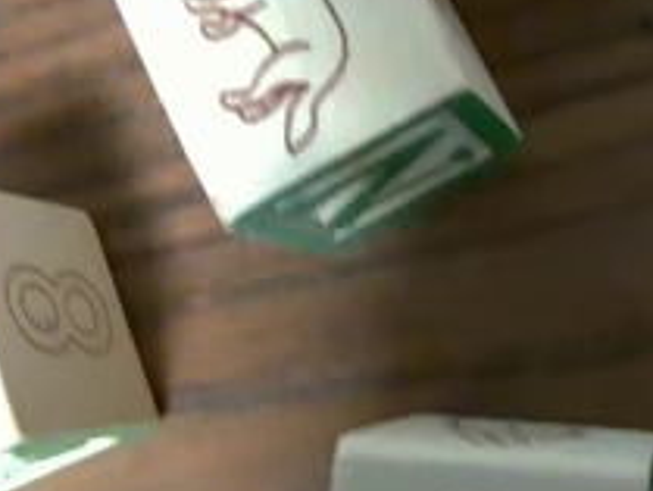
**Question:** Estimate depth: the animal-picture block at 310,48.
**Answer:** 10.4 cm.

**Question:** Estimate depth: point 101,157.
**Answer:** 14.7 cm.

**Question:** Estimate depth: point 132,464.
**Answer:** 14.1 cm.

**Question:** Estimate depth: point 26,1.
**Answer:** 15.4 cm.

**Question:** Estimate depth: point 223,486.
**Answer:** 13.6 cm.

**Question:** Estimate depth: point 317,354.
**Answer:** 13.3 cm.

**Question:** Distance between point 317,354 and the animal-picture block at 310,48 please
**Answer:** 4.5 cm.

